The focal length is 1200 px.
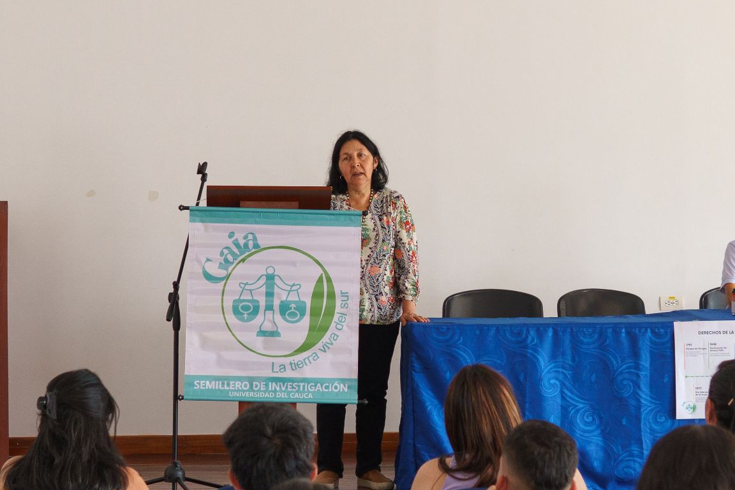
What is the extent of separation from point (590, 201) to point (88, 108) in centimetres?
292

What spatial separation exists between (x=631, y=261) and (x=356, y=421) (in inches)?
84.9

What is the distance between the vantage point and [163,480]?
18.2ft

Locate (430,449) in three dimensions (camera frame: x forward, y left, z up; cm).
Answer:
(504, -26, -85)

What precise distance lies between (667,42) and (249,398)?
11.4ft

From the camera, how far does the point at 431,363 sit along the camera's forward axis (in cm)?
499

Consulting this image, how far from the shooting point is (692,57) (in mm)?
6952

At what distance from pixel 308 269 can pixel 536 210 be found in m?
2.32

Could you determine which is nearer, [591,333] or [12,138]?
[591,333]

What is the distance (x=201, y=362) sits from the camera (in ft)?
16.5

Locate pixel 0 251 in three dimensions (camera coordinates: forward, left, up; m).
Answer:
(6.49, 1.98, -0.03)

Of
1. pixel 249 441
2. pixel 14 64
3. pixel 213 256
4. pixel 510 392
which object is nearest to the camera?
pixel 249 441

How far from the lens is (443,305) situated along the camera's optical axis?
6219mm

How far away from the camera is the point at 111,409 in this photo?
3.37 m

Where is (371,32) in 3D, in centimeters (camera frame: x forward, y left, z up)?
(683, -2, 121)

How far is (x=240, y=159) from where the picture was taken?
6.83 meters

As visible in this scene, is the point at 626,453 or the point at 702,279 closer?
the point at 626,453

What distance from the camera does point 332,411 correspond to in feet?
18.5

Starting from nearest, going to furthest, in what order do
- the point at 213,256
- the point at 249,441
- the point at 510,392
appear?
the point at 249,441 < the point at 510,392 < the point at 213,256

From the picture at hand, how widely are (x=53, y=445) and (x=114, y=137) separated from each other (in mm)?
3777

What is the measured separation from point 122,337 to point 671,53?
3552mm

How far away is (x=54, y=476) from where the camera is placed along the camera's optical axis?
3219 mm

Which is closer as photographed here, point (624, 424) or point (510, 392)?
point (510, 392)
